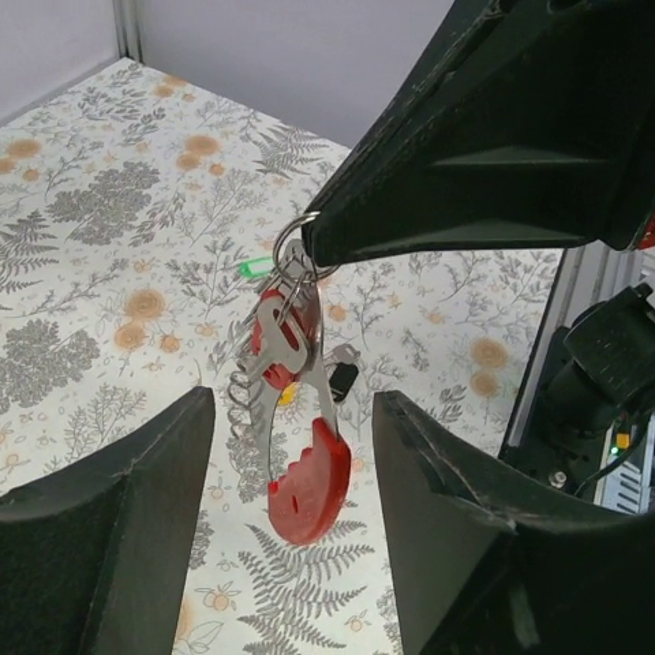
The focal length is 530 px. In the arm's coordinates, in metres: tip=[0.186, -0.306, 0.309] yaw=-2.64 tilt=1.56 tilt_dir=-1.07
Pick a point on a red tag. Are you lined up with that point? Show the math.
Red tag: at (304, 501)
Going straight down, the gripper lands at: (243, 622)
Gap right in the image ≈ 0.011 m
Gap up in the image ≈ -0.009 m (measured parallel to the ground, though from here the point appears above the landing spot)
Image right, in the arm's axes = (cos(yaw), sin(yaw)) = (cos(-2.64), sin(-2.64)) = (-0.877, -0.481)
Image up, in the arm's axes = (-sin(yaw), cos(yaw)) = (0.481, -0.877)
Move = gap right × image right + gap up × image up = 0.011 × (-0.877, -0.481) + (-0.009) × (0.481, -0.877) = (-0.014, 0.003) m
Goal = tip + move = (0.186, -0.306) + (-0.014, 0.003) = (0.172, -0.303) m
Distance to move = √((-0.014)² + 0.003²) = 0.014 m
Lined up (within 0.02 m)? 0.014 < 0.02, so yes
